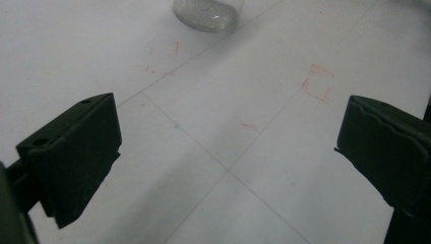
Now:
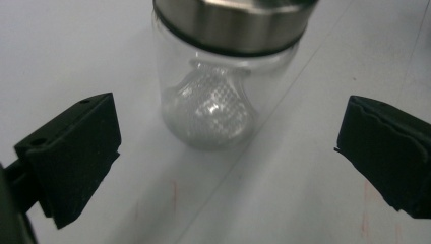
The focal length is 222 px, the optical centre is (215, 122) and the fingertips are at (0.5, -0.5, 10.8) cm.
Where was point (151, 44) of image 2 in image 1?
out of view
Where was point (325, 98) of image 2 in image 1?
[295, 19]
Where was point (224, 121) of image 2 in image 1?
[218, 15]
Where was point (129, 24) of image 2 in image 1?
out of view
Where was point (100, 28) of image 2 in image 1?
out of view
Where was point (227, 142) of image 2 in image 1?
[218, 27]
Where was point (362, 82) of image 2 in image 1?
[327, 15]
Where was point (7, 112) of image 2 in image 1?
out of view
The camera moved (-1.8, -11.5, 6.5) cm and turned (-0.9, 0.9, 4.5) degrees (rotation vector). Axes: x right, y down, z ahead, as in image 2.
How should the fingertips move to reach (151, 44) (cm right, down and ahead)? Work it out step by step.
In image 1: out of view, so can't triangulate
Depth ≈ 20.7 cm
Right of the camera = (x - centre x) · depth / focal length = (151 - 215) · 20.7 / 222 = -6.0 cm
Down from the camera = (y - centre y) · depth / focal length = (44 - 122) · 20.7 / 222 = -7.3 cm
Offset = (right, down, depth) - fingertips = (-6.0, -7.3, 20.7) - (0.5, -0.5, 10.8) = (-6.5, -6.8, 9.9) cm
Is that point where the fingertips would close? no
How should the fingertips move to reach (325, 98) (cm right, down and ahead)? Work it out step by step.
In image 1: (295, 19)
Lens distortion: small
Corrected for the turn = (295, 19) rotated by (0.9, -0.9, -4.5) degrees = (283, 9)
Parallax in y = 9 - 98 = -89 px
Pixels from centre = 9 - 122 = -113 px
Depth = (focal length · move down - pixels from centre · move ahead) / parallax = (222 · (-11.5) - (-113) · 6.5) / (-89) = (-2553 - (-734.5)) / (-89) = -1818.5 / (-89) = 20.4 cm
Right of the camera = (x - centre x) · depth / focal length = (325 - 215) · 20.4 / 222 = 10.1 cm
Down from the camera = (y - centre y) · depth / focal length = (98 - 122) · 20.4 / 222 = -2.2 cm
Offset = (right, down, depth) - fingertips = (10.1, -2.2, 20.4) - (0.5, -0.5, 10.8) = (9.6, -1.7, 9.6) cm
Is that point where the fingertips would close? no
